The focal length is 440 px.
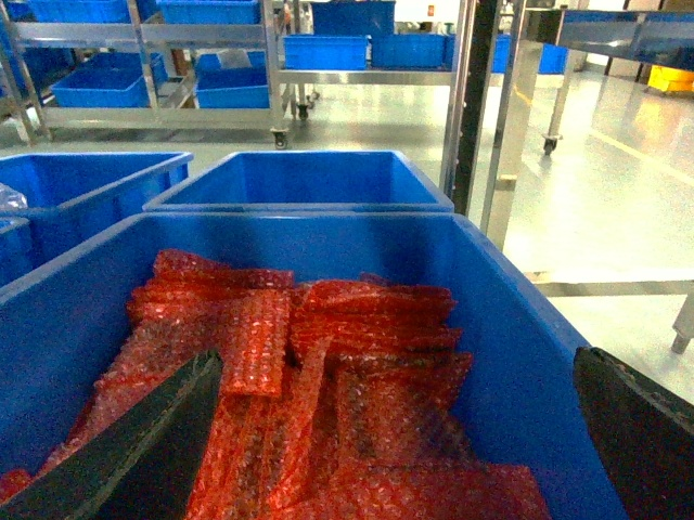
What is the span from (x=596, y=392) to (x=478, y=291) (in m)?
0.263

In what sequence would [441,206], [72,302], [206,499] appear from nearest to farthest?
1. [206,499]
2. [72,302]
3. [441,206]

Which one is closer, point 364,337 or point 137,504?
point 137,504

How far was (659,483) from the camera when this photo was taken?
0.076 metres

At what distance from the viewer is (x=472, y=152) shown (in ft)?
2.403

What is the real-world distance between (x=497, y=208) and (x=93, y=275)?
62.6cm

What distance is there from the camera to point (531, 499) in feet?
0.757

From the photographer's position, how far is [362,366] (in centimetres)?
35.6

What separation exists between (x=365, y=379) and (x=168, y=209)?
0.923 ft

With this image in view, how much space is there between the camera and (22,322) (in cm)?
27.4

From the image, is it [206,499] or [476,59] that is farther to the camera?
[476,59]

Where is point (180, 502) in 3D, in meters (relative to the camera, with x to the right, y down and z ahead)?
(-0.033, 0.045, 0.082)

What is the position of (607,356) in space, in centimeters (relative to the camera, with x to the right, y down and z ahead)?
(5.7, 2.0, 9.8)

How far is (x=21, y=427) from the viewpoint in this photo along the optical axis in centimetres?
26.8

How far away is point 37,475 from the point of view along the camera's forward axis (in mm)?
278

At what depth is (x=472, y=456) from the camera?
12.16 inches

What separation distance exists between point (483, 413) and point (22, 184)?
0.952m
